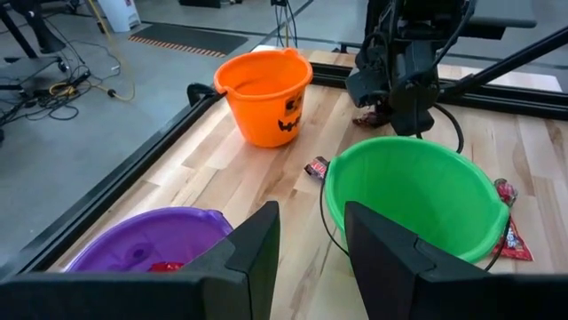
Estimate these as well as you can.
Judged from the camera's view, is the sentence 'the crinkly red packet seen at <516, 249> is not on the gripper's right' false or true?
false
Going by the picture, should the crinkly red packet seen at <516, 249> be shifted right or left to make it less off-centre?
left
